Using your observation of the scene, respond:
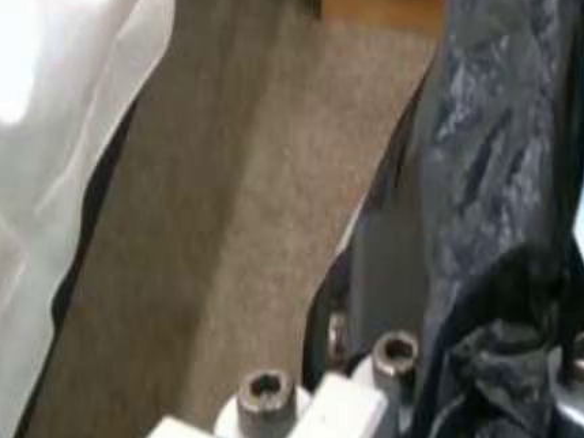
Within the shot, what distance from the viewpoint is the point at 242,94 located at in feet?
2.52

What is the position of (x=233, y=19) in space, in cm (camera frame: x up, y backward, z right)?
(18.4, -82.5, -6.7)

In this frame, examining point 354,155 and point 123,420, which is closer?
point 123,420

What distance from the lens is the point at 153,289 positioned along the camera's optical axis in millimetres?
653

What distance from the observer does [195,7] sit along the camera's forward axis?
832 mm

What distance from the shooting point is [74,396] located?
60.3 centimetres

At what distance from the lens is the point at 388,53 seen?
0.81m

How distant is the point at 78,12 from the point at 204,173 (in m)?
0.52

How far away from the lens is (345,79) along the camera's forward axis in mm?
788

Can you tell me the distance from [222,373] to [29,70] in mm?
452

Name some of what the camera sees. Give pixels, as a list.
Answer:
- crinkled glossy black bag (501, 119)

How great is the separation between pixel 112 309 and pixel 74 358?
45 mm

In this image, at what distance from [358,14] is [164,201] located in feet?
1.01

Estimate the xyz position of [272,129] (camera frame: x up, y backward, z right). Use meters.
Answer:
(0.076, -0.748, -0.018)

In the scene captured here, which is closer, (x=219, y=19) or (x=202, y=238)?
(x=202, y=238)

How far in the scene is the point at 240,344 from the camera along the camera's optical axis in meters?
0.63

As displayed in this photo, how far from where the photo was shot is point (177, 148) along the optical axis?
731mm
